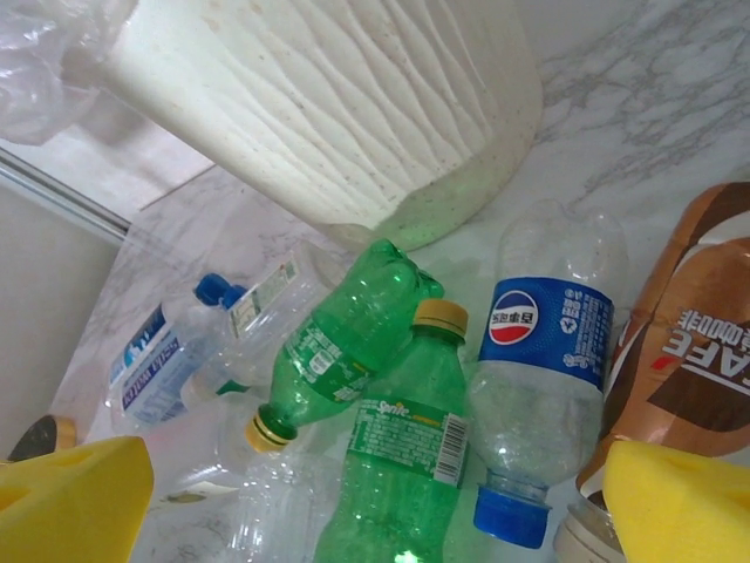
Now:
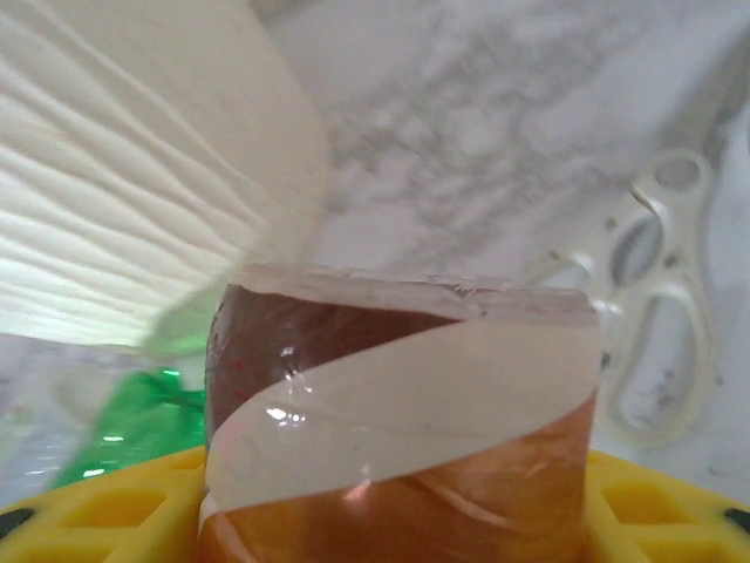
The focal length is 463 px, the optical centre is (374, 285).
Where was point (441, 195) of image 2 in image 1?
[650, 119]
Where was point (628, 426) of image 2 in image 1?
out of view
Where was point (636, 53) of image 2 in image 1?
out of view
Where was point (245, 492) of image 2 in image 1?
moved
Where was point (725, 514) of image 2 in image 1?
on the gripper
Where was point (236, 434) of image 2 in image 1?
moved
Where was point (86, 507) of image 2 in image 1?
on the gripper
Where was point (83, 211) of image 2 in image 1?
[384, 92]
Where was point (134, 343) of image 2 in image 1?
[370, 227]
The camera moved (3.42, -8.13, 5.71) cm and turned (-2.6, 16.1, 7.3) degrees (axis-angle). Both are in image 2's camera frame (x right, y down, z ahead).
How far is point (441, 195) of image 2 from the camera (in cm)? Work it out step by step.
In image 1: (650, 119)
Lens distortion: small
Corrected for the turn = (650, 119) rotated by (2.6, -16.1, -7.3) degrees = (477, 91)
Shift in y = 91 - 195 = -104 px
Pixels from centre = 91 - 285 = -194 px
Depth = (focal length × move down - pixels from centre × move ahead) / shift = (463 × (-8.13) - (-194) × 5.71) / (-104) = (-3764.19 - (-1107.74)) / (-104) = -2656.45 / (-104) = 25.5 cm
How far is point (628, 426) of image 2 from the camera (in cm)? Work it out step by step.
In image 1: out of view, so can't triangulate
Estimated depth ≈ 17.4 cm
